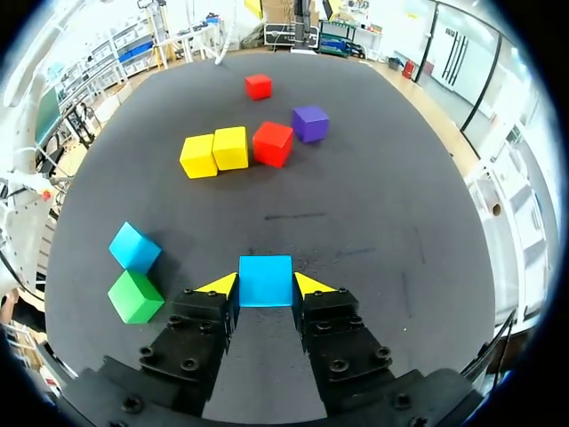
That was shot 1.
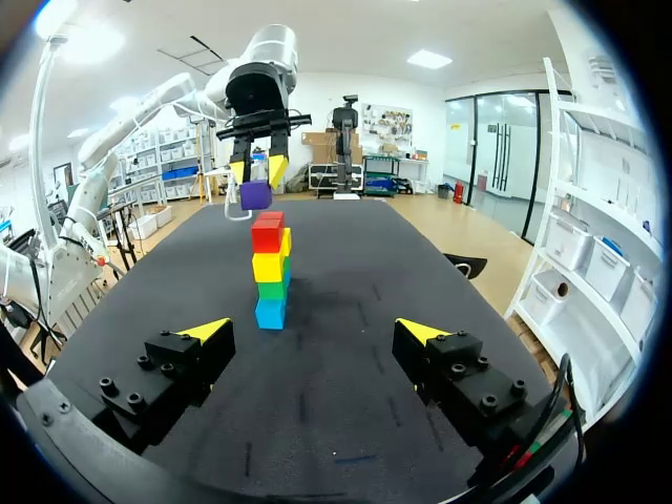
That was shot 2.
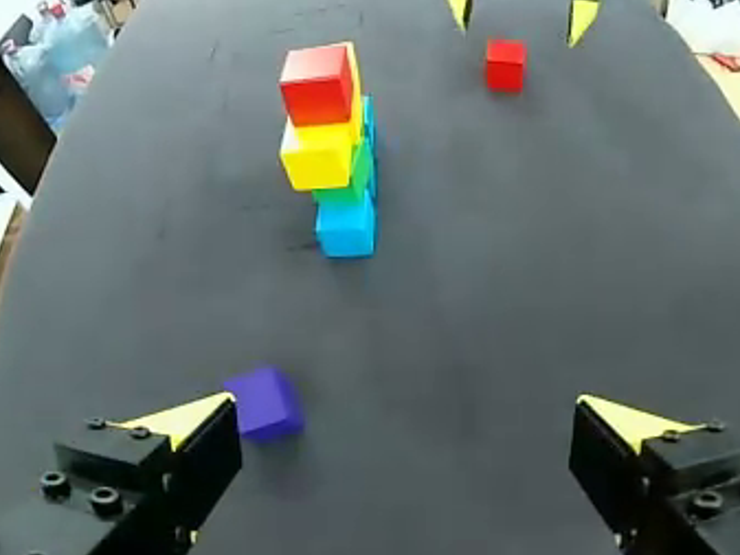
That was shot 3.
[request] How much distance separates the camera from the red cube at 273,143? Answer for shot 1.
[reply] 16 centimetres.
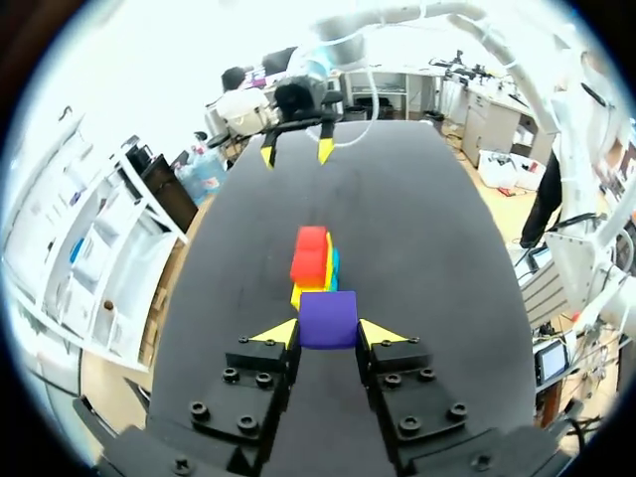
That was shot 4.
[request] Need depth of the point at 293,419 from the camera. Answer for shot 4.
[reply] 20 centimetres.
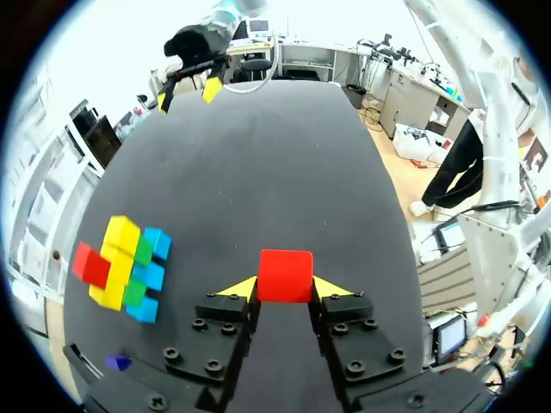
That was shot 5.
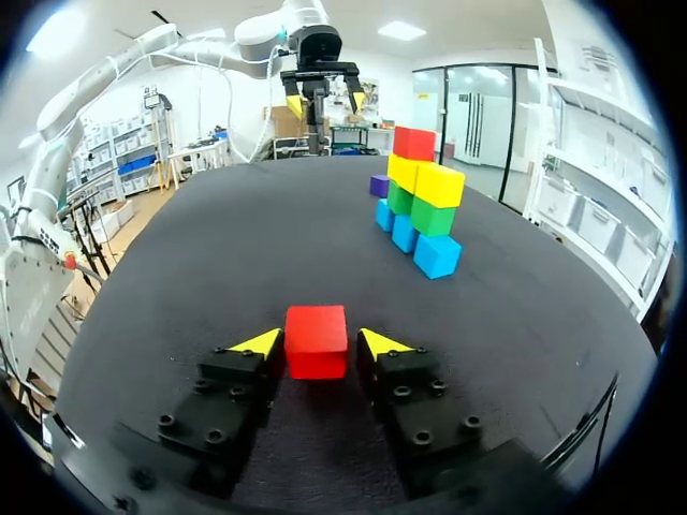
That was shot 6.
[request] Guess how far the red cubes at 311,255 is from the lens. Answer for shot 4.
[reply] 21 centimetres.
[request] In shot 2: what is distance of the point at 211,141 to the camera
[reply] 380 centimetres.
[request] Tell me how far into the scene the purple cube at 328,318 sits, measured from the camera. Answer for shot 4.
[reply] 11 centimetres.
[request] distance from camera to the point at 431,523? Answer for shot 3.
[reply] 21 centimetres.
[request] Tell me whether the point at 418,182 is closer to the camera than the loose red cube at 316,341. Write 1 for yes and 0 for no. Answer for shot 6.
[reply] 0
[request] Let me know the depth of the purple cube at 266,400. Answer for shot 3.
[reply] 23 centimetres.
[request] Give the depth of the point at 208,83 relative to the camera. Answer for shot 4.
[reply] 188 centimetres.
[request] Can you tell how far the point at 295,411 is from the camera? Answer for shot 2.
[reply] 16 centimetres.
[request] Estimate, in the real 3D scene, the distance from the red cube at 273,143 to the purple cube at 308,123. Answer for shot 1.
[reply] 5 centimetres.
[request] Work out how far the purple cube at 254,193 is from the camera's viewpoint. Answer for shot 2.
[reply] 23 centimetres.
